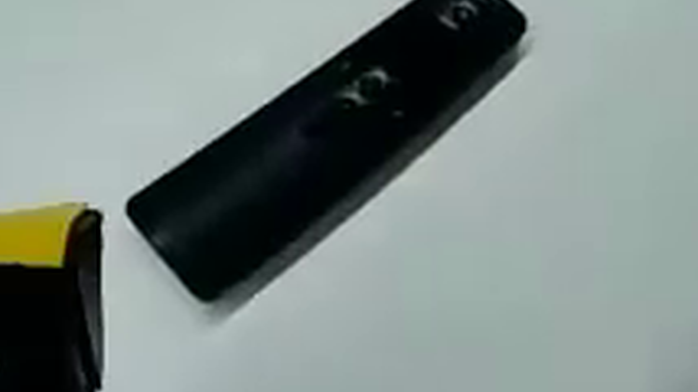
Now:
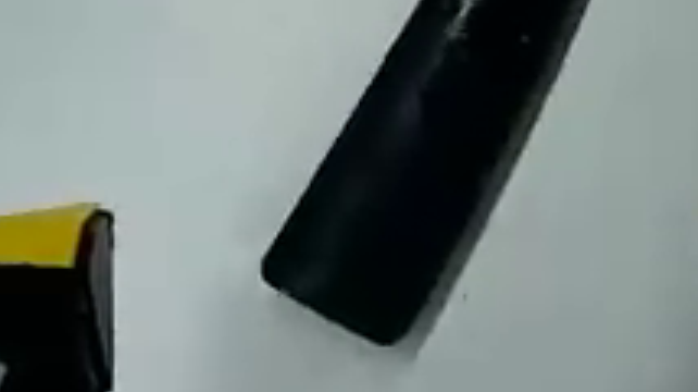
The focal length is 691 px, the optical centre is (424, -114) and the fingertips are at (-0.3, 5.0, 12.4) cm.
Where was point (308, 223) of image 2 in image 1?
[183, 188]
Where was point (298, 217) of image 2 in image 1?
[170, 180]
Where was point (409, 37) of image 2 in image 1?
[306, 84]
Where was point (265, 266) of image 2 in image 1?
[131, 207]
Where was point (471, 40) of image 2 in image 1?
[361, 104]
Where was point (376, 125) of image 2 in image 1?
[261, 138]
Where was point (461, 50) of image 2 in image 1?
[347, 105]
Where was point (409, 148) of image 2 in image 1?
[280, 161]
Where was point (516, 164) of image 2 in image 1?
[363, 212]
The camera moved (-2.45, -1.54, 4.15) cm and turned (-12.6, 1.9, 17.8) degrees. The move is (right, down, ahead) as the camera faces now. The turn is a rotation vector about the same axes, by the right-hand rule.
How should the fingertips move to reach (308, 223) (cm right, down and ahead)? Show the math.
In image 1: (183, 188)
Lens distortion: too large to triangulate
Depth by eye ≈ 14.4 cm
Right of the camera ≈ -2.7 cm
Down from the camera ≈ 7.8 cm
Offset = (right, down, depth) - fingertips = (-2.7, 7.8, 14.4) - (-0.3, 5.0, 12.4) = (-2.4, 2.8, 2.0) cm
Between the fingers? no
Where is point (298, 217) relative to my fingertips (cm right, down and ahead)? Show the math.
In image 1: (170, 180)
Lens distortion: too large to triangulate
Depth by eye ≈ 14.7 cm
Right of the camera ≈ -3.0 cm
Down from the camera ≈ 7.7 cm
Offset = (right, down, depth) - fingertips = (-3.0, 7.7, 14.7) - (-0.3, 5.0, 12.4) = (-2.7, 2.7, 2.3) cm
Between the fingers? no
